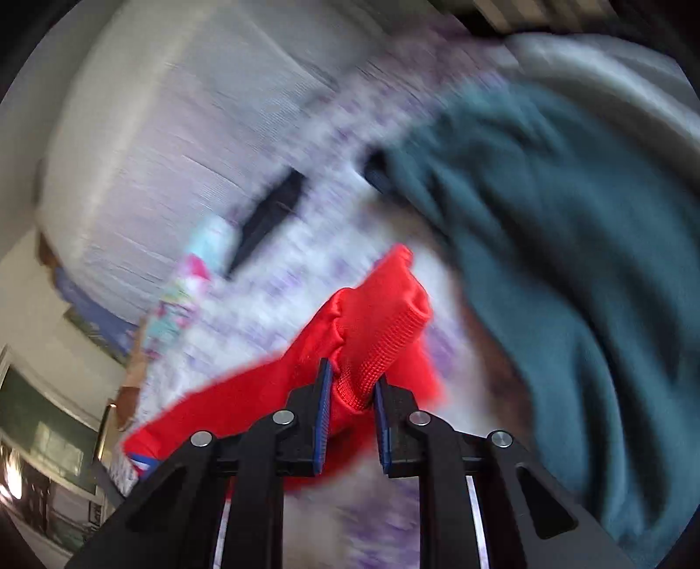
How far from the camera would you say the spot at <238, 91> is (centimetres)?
Roughly 55.5 centimetres from the viewpoint.
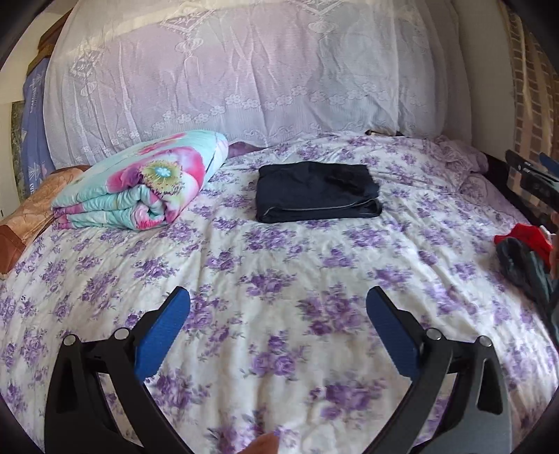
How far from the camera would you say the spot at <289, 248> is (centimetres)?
Roughly 31.4 centimetres from the viewpoint.
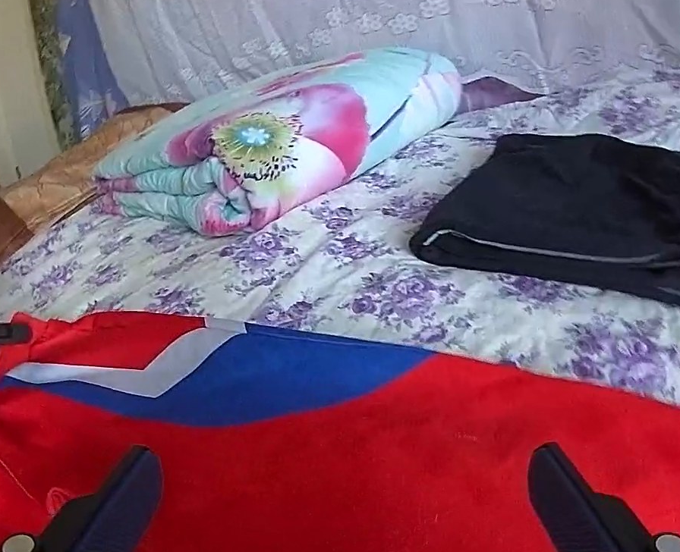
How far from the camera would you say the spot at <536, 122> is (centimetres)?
Roughly 54.1 centimetres from the viewpoint.
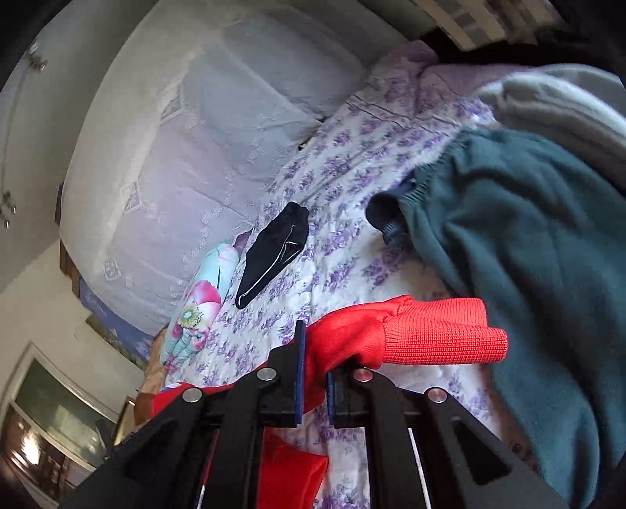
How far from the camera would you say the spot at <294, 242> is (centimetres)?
Roughly 51.8 centimetres from the viewpoint.
